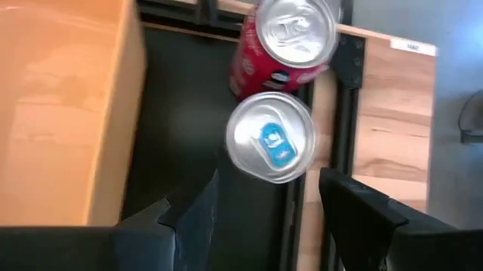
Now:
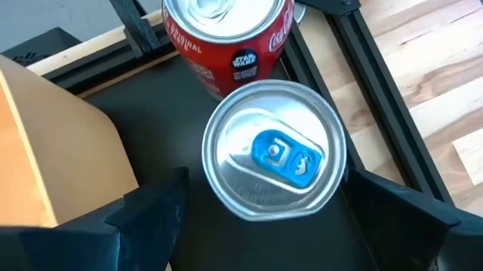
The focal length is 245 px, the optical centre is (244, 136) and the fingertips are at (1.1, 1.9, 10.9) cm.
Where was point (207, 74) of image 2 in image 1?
[248, 70]
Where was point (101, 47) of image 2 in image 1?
out of view
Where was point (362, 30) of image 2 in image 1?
[353, 104]
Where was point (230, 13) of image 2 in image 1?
[290, 46]
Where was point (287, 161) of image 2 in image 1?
[276, 148]
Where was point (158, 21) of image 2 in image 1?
[225, 8]
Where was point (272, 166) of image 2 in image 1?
[266, 145]
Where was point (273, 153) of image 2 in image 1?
[271, 139]
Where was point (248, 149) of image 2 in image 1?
[259, 128]
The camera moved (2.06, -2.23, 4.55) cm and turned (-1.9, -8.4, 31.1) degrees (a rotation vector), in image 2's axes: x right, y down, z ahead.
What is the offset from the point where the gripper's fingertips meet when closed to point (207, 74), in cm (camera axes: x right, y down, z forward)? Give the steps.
Same point in image 1: (248, 70)
Lens distortion: small
Corrected for the turn = (248, 70) rotated by (1.9, 8.4, -31.1) degrees = (245, 59)
Disparity in x = 245 - 207 = 38 px
Pixels from centre = 245 - 244 = 1 px
Depth = (focal length * move right - pixels from centre * move ahead) / disparity = (245 * 2.06 - 1 * 4.55) / 38 = (504.7 - 4.55) / 38 = 500.15 / 38 = 13.2 cm
Right of the camera = (x - centre x) * depth / focal length = (207 - 244) * 13.2 / 245 = -2.0 cm
Down from the camera = (y - centre y) * depth / focal length = (74 - 136) * 13.2 / 245 = -3.3 cm
Offset = (right, down, depth) - fingertips = (-2.0, -3.3, 13.2) - (1.1, 1.9, 10.9) = (-3.1, -5.2, 2.3) cm
Would the fingertips close on that exact spot? no
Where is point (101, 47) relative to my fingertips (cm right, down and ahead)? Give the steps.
Same point in image 1: out of view, so can't triangulate
Depth ~ 22.4 cm
Right of the camera ~ -13.3 cm
Down from the camera ~ -8.3 cm
Offset = (right, down, depth) - fingertips = (-13.3, -8.3, 22.4) - (1.1, 1.9, 10.9) = (-14.4, -10.2, 11.5) cm
Would the fingertips close on that exact spot? no
